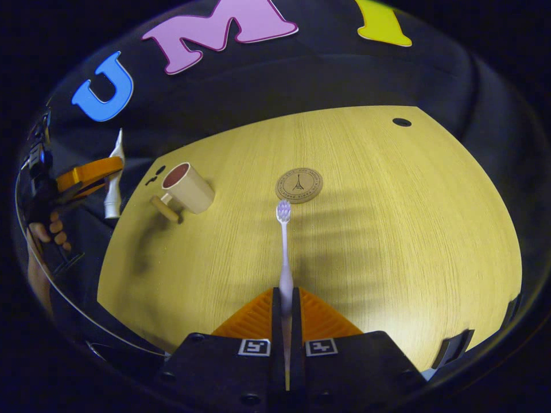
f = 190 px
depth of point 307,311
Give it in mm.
96 mm.
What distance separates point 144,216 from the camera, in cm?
48.1 cm.
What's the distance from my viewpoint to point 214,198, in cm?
41.3 cm.
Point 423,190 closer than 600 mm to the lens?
Yes.
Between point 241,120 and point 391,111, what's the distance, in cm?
49.3 cm.
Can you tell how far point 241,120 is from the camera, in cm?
56.1 cm.
